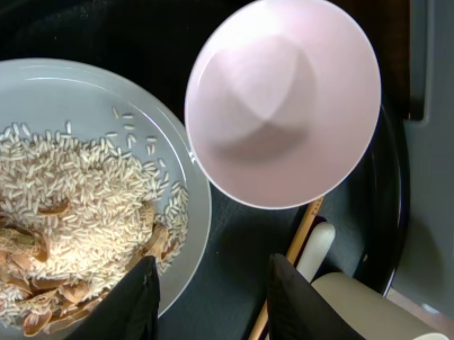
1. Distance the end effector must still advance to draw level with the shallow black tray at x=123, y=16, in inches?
Something like 6.0 in.
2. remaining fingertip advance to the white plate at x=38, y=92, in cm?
12.3 cm from the fingertips.
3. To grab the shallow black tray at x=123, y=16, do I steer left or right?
It's left for the shallow black tray at x=123, y=16.
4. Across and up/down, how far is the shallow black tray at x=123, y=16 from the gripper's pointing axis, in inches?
Shift 2.1 in to the left and 1.8 in up.
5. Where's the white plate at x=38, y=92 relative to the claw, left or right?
Going by the photo, left.
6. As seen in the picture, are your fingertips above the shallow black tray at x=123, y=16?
No.
